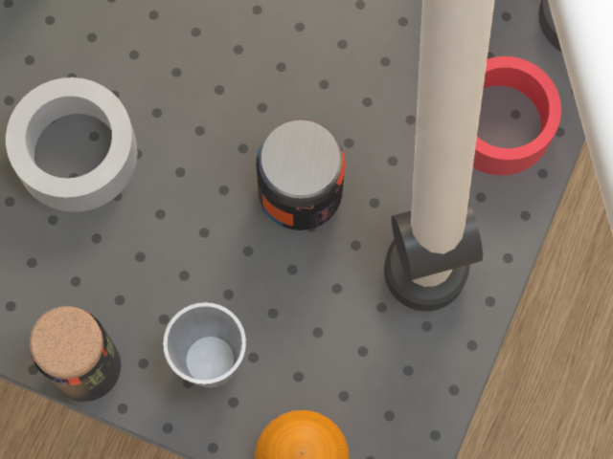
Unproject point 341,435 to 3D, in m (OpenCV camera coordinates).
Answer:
(0.029, 0.172, 1.277)

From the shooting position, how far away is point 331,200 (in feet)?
4.31

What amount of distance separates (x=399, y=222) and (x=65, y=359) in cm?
28.7

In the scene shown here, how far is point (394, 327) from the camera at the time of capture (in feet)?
4.44

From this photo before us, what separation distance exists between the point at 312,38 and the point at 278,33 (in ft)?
0.11

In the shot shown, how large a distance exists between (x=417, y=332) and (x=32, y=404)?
0.93 m

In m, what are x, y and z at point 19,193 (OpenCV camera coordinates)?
(-0.258, -0.032, 1.382)

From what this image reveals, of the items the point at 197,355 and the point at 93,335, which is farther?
the point at 197,355

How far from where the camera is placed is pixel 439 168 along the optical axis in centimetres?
108.6

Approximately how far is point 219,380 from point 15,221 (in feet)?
0.85

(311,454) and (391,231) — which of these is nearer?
(311,454)

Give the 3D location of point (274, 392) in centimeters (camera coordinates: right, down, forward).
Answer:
(-2.8, 14.2, 133.7)

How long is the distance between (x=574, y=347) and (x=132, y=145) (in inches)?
38.84

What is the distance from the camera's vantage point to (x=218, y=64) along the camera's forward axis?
1.41 metres

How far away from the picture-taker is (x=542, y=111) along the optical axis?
1.39 m

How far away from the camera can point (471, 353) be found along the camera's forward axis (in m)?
1.35

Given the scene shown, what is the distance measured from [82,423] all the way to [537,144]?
991 millimetres

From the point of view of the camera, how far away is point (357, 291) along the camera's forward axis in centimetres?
136.1

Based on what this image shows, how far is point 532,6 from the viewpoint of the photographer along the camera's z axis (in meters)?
1.43

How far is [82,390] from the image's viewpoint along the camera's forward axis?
4.175 ft
